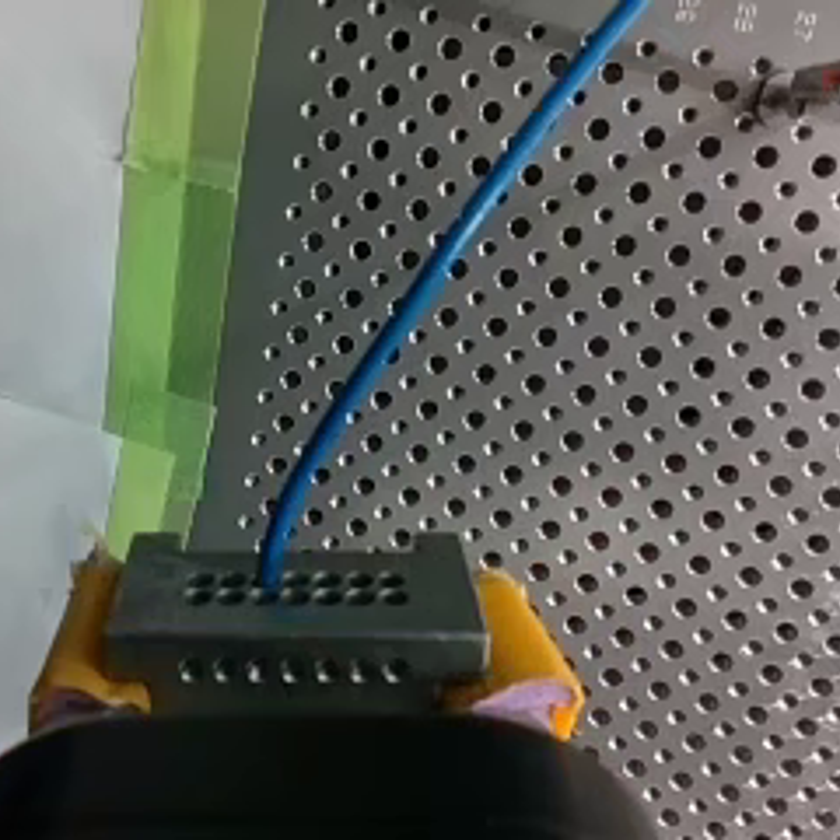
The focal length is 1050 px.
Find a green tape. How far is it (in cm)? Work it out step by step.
Position in the image: (180, 204)
Endpoints: (120, 259), (224, 272)
Size in the image = sqrt((224 - 120)^2 + (272 - 259)^2) = 105 px
Real size: about 4.7 cm
Depth = focal length * real size / size in the image = 1050 * 4.7 / 105 = 47.0 cm
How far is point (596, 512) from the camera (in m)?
0.438
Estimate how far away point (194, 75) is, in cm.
42.6
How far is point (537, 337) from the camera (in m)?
0.424
